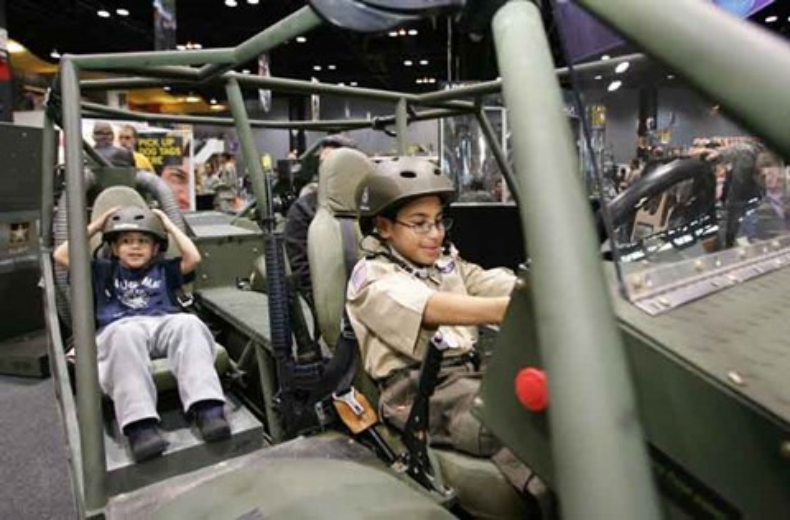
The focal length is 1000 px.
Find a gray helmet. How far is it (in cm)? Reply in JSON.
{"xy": [402, 185], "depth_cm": 261.3}
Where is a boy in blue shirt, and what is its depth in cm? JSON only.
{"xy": [148, 326], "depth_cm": 320.0}
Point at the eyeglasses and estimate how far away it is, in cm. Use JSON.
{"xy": [428, 226], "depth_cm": 267.6}
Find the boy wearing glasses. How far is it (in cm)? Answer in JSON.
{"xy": [422, 298], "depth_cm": 241.3}
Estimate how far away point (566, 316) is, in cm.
135.9
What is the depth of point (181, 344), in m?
3.14
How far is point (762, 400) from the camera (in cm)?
142.4
